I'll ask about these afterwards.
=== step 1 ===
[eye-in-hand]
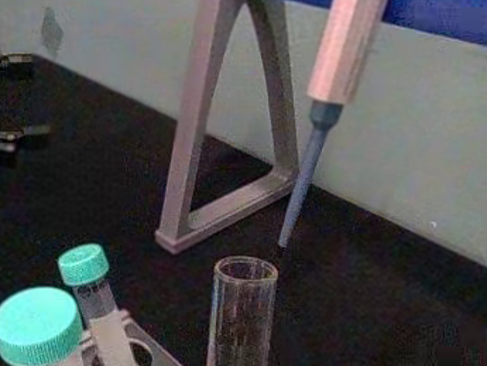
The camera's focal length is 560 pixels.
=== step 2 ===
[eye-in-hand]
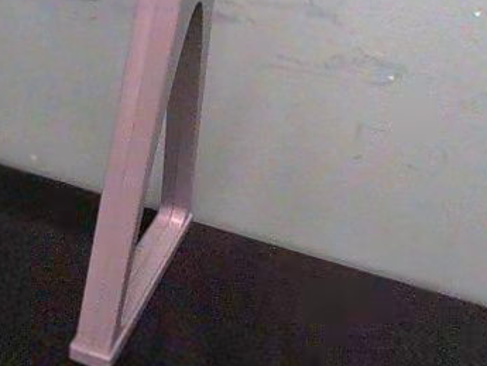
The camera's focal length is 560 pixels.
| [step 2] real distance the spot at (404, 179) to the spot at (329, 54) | 11cm |
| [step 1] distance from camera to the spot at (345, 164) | 53cm |
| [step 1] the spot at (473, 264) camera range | 46cm |
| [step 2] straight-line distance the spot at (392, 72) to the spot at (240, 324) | 20cm |
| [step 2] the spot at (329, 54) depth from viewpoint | 39cm |
